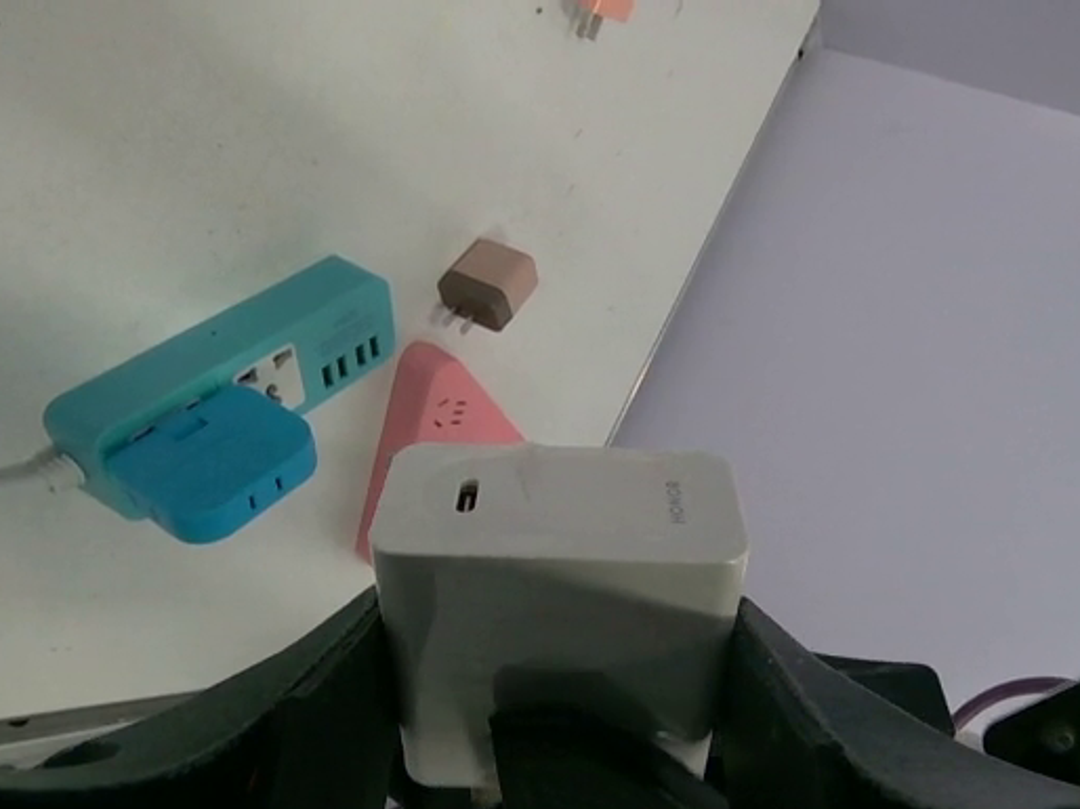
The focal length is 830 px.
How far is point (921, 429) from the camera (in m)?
0.795
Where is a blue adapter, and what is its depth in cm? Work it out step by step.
Position in the image: (293, 345)
Endpoints: (88, 493), (394, 335)
Apparent size = √((394 - 88)² + (493 - 335)²) = 344 px
Actual size ≈ 15.9 cm
Depth = focal length × actual size / apparent size = 830 × 15.9 / 344 = 38.4 cm
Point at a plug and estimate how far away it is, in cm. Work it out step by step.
Position in the image: (553, 576)
Endpoints: (383, 615), (734, 615)
Apparent size = 734 - 383 = 351 px
Actual size ≈ 5.1 cm
Depth = focal length × actual size / apparent size = 830 × 5.1 / 351 = 12.1 cm
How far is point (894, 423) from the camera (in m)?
0.805
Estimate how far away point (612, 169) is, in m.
0.594
